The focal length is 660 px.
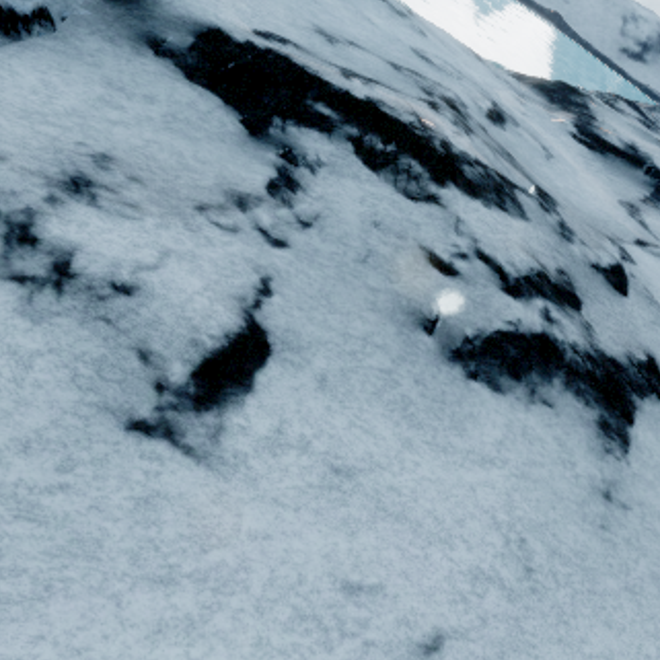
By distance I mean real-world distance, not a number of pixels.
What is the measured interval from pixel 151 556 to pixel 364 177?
3.43 m

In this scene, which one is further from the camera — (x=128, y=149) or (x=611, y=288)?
(x=611, y=288)

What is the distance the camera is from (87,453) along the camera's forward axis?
2.35 meters

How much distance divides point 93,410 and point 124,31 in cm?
352

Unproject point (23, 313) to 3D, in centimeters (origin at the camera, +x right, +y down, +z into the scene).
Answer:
(-122, -5, 263)

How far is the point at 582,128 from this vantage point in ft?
39.2

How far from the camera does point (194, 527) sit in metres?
2.36

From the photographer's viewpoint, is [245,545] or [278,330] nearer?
[245,545]

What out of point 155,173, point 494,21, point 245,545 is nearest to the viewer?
point 245,545

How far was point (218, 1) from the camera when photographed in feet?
19.8

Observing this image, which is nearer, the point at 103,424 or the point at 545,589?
the point at 103,424

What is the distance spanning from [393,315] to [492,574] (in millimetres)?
1633

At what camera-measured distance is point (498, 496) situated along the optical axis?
11.2ft

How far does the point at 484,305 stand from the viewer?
4583 mm

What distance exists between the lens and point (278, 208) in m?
4.13

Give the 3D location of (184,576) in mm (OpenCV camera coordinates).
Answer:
(-504, 857, 2209)

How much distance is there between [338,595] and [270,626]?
13.2 inches

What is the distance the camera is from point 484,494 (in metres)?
3.37

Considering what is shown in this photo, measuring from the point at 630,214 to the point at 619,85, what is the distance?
86.2 feet

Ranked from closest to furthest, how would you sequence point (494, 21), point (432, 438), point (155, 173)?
point (432, 438) < point (155, 173) < point (494, 21)

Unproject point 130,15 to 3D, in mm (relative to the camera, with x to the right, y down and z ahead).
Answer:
(-1496, -2330, 5127)

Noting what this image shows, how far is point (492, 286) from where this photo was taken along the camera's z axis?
4.79 metres

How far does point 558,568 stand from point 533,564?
0.18 m
